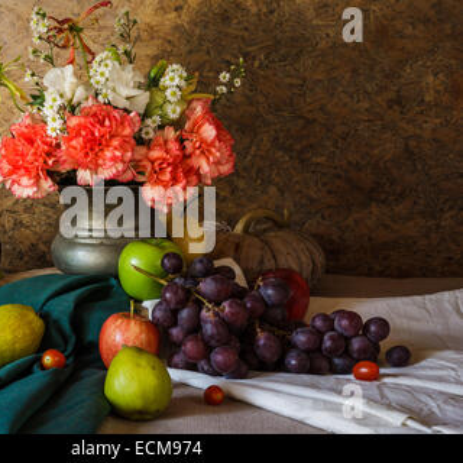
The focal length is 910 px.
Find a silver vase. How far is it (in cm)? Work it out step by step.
Pixel: (96, 239)
Edges: (60, 269), (142, 200)
Size in pixels = sqrt((142 - 60)^2 + (269 - 200)^2) = 107 px
Actual size: about 13.1 cm
Depth = focal length * actual size / size in pixels = 910 * 13.1 / 107 = 111.4 cm
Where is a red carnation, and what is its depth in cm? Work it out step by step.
Pixel: (207, 142)
Edges: (196, 100), (214, 177)
Size in pixels = sqrt((214 - 196)^2 + (177 - 100)^2) = 79 px
Actual size: about 9.0 cm
Depth = focal length * actual size / size in pixels = 910 * 9.0 / 79 = 103.7 cm
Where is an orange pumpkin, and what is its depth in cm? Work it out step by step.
Pixel: (269, 246)
Edges: (217, 233), (324, 261)
Size in pixels = sqrt((324 - 217)^2 + (261 - 233)^2) = 111 px
Actual size: about 14.3 cm
Depth = focal length * actual size / size in pixels = 910 * 14.3 / 111 = 117.2 cm
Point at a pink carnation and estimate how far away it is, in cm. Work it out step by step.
Pixel: (161, 170)
Edges: (161, 130), (162, 210)
Size in pixels = sqrt((162 - 161)^2 + (210 - 130)^2) = 80 px
Actual size: about 9.0 cm
Depth = focal length * actual size / size in pixels = 910 * 9.0 / 80 = 102.4 cm
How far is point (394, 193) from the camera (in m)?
1.41
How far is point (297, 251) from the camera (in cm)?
118.0
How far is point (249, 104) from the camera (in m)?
1.40
